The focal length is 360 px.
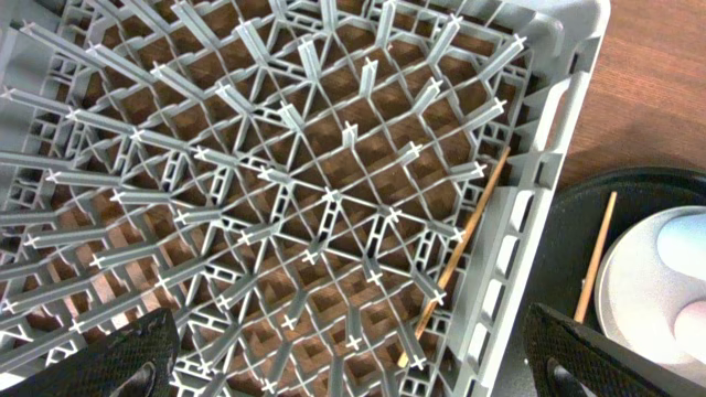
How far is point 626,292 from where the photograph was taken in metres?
0.37

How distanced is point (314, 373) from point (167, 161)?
26.0cm

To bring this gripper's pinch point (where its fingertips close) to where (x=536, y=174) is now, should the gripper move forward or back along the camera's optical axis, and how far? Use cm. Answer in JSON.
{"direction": "forward", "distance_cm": 19.6}

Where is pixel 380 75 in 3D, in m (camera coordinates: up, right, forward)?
(0.125, 0.023, 0.364)

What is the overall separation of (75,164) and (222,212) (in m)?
0.15

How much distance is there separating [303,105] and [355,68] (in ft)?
0.21

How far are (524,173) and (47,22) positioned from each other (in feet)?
1.54

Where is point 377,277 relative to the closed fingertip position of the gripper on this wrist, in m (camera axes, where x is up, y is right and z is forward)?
(-0.041, 0.020, 0.248)

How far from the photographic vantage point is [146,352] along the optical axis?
0.08 meters

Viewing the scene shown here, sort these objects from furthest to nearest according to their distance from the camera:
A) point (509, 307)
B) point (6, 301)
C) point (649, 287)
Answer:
point (649, 287) > point (6, 301) > point (509, 307)

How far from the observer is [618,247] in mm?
366

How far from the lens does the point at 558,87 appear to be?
0.29 metres

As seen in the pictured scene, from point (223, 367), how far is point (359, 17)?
0.38 meters

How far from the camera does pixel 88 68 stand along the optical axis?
0.36 meters

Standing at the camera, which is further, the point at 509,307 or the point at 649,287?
the point at 649,287

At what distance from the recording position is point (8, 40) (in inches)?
12.00

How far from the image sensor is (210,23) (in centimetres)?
36.5

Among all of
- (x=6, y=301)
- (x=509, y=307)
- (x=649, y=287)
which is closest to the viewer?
(x=509, y=307)

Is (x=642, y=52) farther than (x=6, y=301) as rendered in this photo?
Yes

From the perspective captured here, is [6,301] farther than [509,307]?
Yes

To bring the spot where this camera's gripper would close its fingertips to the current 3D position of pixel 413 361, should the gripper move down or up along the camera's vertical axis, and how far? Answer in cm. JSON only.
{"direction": "down", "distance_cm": 11.1}

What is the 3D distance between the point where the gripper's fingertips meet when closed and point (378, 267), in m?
0.26

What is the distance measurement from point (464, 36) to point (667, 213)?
275mm

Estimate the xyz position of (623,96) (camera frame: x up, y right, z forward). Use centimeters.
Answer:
(11.0, 28.5, 37.9)

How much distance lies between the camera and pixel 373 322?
1.211 feet

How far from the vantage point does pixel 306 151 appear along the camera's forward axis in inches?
14.31

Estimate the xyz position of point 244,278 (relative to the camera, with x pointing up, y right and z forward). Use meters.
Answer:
(-0.078, -0.110, 0.349)
